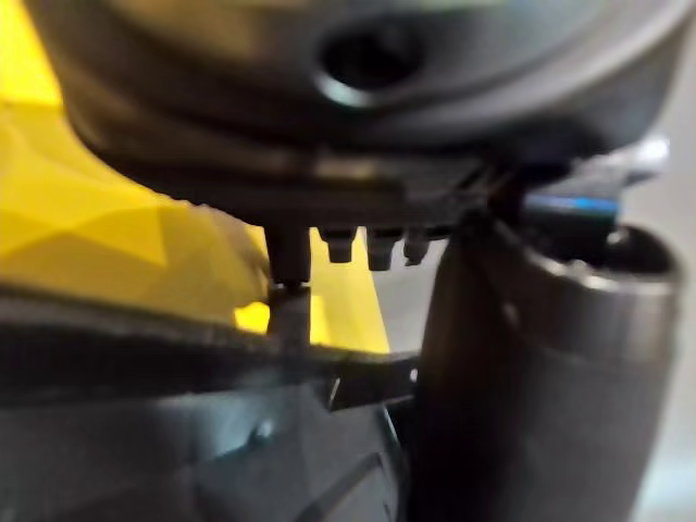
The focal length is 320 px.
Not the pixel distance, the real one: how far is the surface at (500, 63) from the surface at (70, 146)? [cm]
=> 8.7
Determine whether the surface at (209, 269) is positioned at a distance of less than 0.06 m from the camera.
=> no
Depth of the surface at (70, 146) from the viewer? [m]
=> 0.071
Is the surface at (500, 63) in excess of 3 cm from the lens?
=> yes
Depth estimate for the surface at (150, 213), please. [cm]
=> 8.2
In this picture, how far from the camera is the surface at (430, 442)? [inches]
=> 2.4
